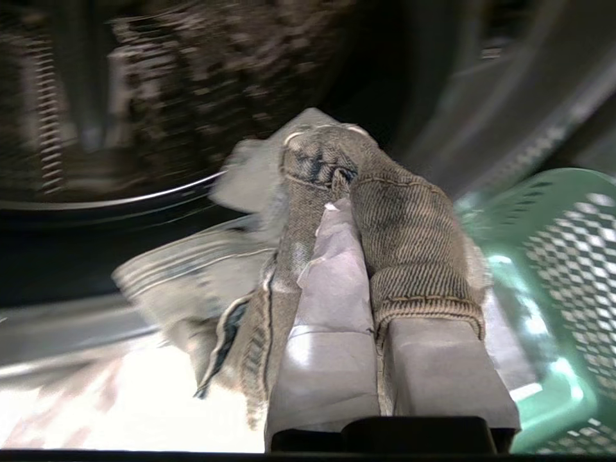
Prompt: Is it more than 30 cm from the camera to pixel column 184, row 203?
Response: Yes.

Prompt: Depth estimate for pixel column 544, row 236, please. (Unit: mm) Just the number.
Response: 591

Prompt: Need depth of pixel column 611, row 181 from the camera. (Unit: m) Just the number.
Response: 0.436

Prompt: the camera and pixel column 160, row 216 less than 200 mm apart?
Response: No.

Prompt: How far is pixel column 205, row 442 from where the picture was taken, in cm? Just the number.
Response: 70.9

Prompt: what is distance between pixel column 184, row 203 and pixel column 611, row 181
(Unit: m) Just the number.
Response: 0.451

